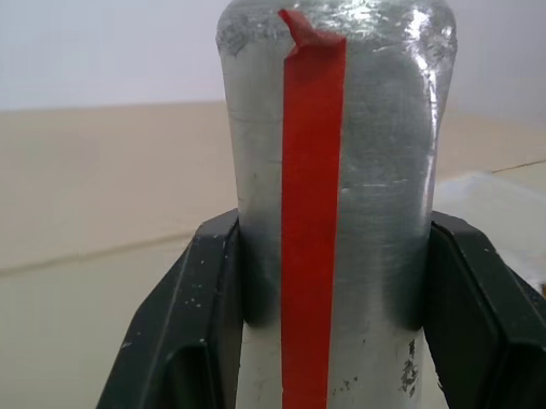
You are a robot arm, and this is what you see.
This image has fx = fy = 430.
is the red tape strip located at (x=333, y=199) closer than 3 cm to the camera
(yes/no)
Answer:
No
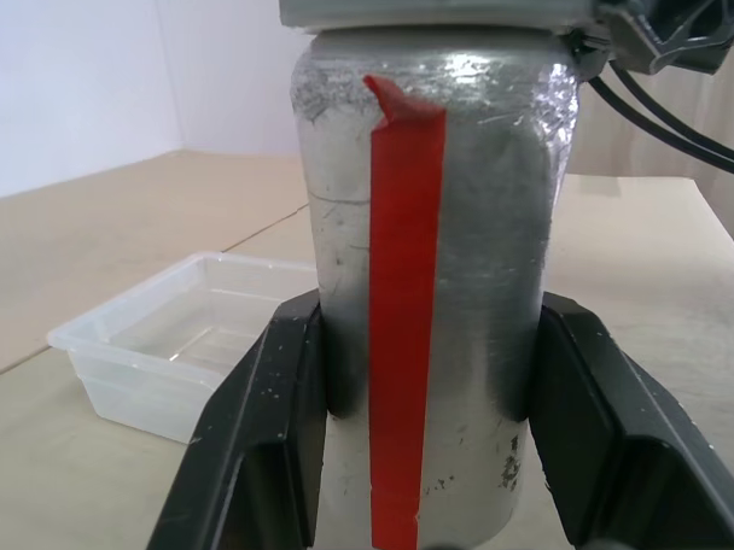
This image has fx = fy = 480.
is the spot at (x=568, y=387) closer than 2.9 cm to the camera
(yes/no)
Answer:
No
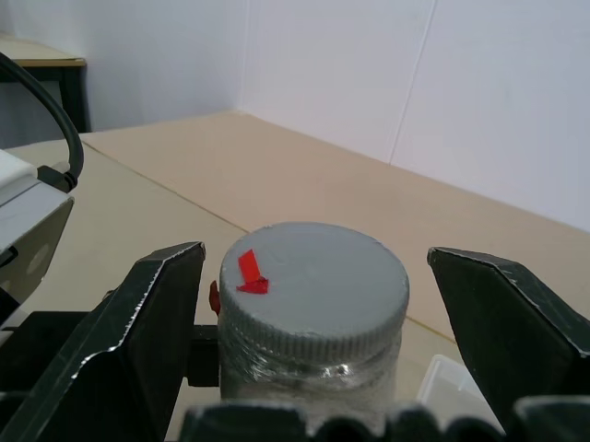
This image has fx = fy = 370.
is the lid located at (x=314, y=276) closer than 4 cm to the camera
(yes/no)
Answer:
No
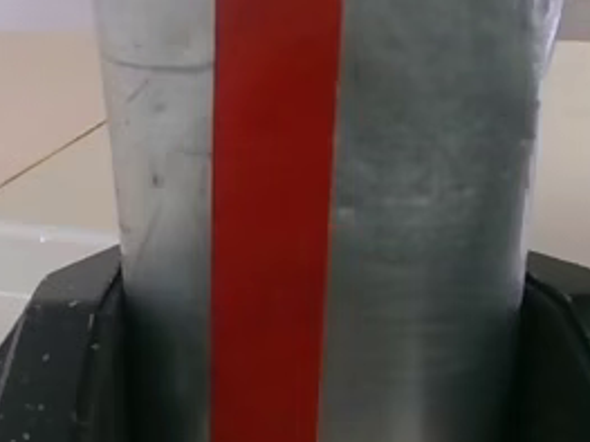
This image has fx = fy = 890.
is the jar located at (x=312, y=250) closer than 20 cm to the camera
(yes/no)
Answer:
Yes
